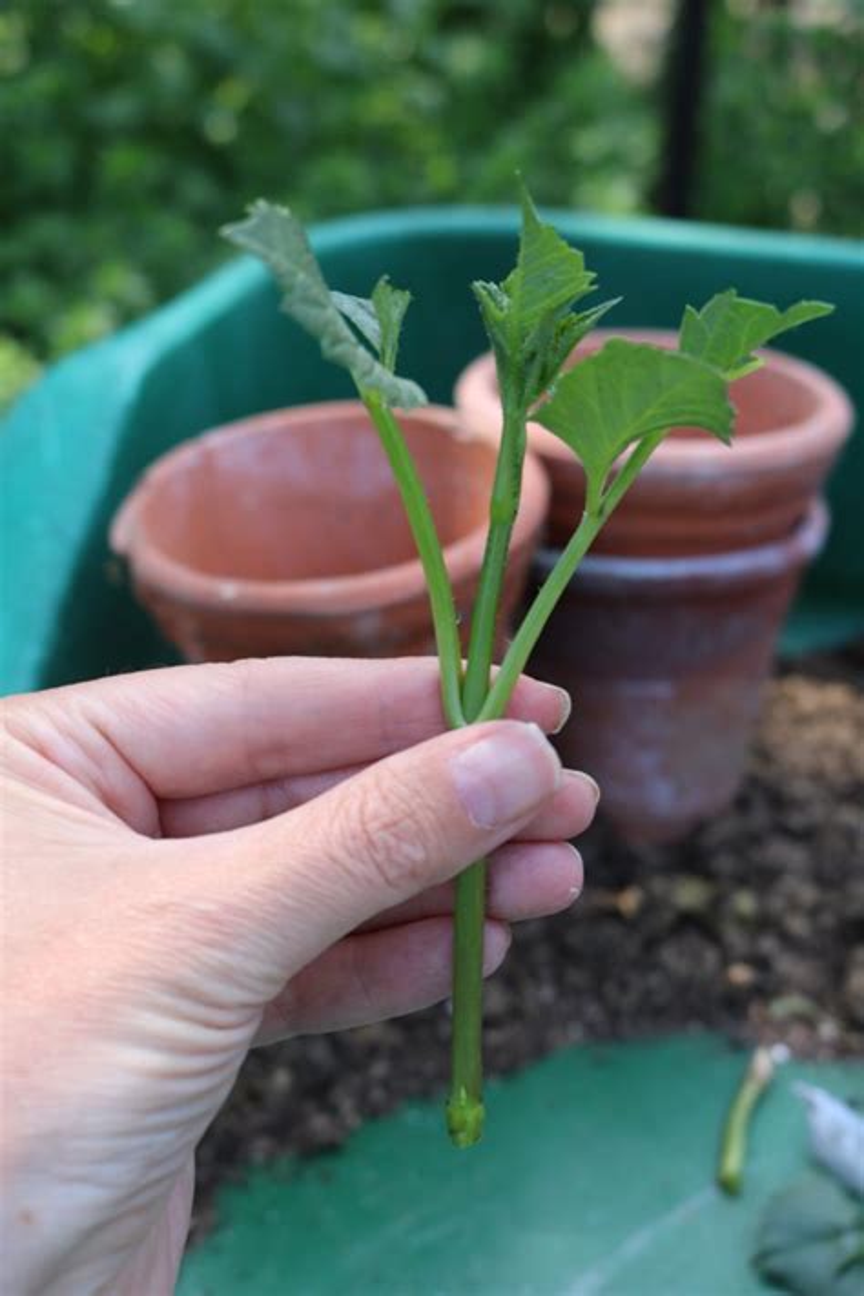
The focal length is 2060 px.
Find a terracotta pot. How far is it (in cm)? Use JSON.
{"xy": [312, 533], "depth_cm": 62.6}
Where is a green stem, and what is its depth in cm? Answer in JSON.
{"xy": [474, 877], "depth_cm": 39.5}
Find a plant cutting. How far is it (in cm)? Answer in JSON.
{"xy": [575, 412], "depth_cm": 35.9}
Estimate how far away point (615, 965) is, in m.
0.63
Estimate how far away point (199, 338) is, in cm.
68.7
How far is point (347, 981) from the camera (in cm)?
43.9
